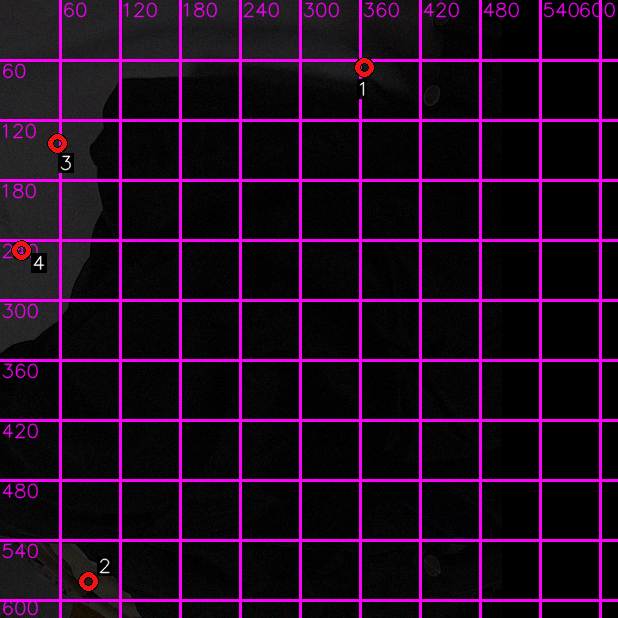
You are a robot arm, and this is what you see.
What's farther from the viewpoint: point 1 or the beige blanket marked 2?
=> beige blanket marked 2
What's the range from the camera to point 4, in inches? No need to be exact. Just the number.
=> 6
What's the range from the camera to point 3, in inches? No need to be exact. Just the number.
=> 4
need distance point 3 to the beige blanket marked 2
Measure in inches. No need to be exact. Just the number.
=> 41
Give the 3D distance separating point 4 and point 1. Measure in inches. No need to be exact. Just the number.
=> 7
